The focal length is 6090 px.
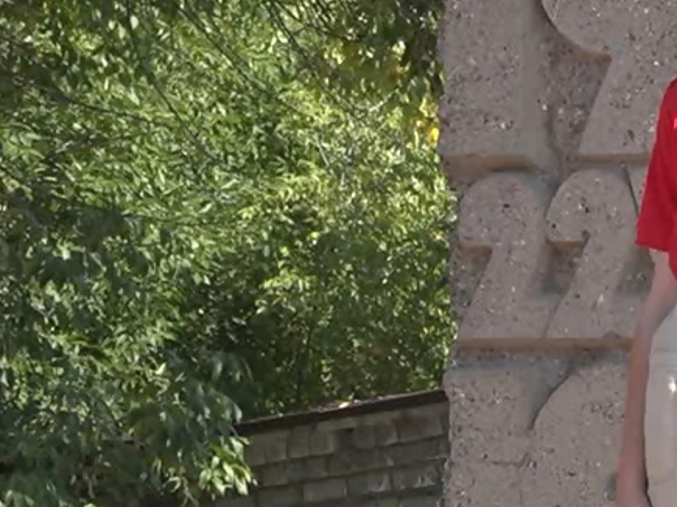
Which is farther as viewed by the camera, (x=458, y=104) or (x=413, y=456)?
(x=413, y=456)

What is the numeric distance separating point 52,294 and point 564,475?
18.7 metres

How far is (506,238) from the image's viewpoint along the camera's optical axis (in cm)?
1069

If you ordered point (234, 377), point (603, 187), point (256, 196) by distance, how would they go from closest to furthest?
1. point (603, 187)
2. point (234, 377)
3. point (256, 196)

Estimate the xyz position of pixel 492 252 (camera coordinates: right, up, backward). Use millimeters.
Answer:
(271, 1, -10749)

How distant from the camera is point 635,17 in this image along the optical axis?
34.3 feet

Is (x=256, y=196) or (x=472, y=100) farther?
(x=256, y=196)

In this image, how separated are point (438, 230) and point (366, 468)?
3440 millimetres

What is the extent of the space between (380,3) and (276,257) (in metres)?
16.5

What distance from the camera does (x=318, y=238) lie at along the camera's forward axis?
45.0 m

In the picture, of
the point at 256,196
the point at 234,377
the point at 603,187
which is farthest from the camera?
the point at 256,196

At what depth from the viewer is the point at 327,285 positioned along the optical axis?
146 feet

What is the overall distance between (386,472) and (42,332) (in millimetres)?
11044

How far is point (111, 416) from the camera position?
29.9 metres

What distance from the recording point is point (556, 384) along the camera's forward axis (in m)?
10.6

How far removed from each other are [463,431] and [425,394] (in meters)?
28.7

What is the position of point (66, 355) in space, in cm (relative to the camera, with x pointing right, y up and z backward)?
(-135, -50, -3010)

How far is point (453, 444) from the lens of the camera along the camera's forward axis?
10.8 metres

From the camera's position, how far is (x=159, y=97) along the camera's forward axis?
36415 millimetres

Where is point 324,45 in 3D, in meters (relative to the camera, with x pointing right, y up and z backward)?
(-0.07, 1.10, -32.13)

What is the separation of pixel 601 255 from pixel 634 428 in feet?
7.66

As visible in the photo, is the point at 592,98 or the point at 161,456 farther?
the point at 161,456

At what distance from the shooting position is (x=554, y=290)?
10.7m
